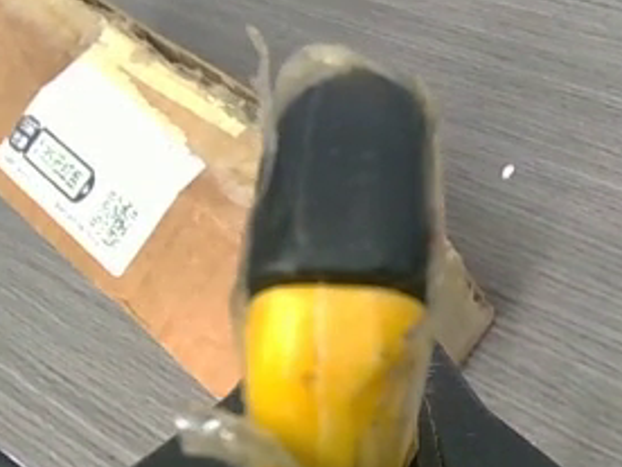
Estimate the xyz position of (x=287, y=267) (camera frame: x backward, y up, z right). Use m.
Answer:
(-0.065, -0.003, -0.002)

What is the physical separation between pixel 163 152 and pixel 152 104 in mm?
19

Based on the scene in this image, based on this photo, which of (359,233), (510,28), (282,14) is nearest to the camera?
(359,233)

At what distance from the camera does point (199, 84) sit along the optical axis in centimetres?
29.0

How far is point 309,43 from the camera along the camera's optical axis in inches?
14.49

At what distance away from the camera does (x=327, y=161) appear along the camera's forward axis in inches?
2.69

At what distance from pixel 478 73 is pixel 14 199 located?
0.567ft

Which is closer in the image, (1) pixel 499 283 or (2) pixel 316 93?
(2) pixel 316 93

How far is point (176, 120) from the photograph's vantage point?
0.945 feet

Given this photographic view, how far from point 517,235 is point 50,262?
206 millimetres

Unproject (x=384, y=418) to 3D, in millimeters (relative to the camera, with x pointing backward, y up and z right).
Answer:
(-70, -15, 6)

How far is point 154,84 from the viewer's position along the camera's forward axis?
29.7 cm

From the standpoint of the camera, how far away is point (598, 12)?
317 millimetres

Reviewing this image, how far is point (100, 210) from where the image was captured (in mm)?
291

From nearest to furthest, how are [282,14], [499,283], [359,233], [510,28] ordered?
[359,233]
[499,283]
[510,28]
[282,14]

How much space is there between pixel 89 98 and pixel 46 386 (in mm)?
137

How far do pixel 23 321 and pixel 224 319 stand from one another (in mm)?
165

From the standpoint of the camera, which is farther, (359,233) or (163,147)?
(163,147)

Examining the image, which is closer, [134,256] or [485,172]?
[134,256]

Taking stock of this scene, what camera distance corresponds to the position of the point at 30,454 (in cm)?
37.2

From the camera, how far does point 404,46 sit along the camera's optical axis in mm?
348

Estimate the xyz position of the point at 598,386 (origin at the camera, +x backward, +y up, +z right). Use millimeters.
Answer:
(-282, -50, 94)

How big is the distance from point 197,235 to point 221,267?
14 mm
